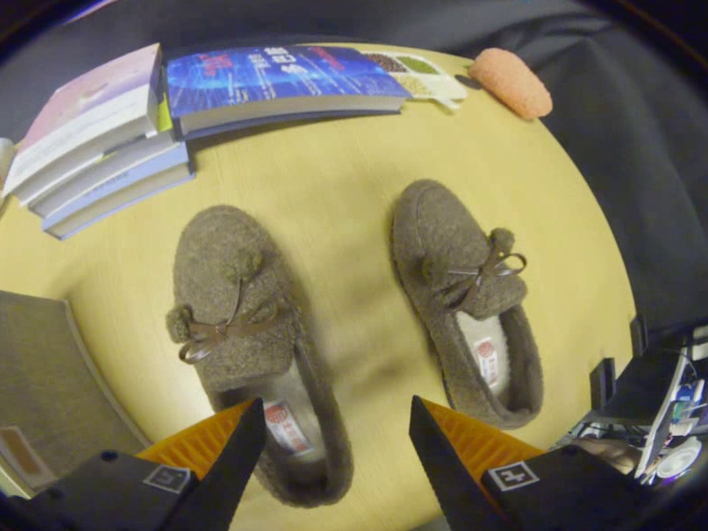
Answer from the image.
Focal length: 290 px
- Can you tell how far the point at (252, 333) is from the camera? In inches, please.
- 5.6in
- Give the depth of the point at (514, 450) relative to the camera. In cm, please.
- 7.4cm
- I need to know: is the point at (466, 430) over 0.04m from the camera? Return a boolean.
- True
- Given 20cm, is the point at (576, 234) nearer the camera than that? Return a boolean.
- False
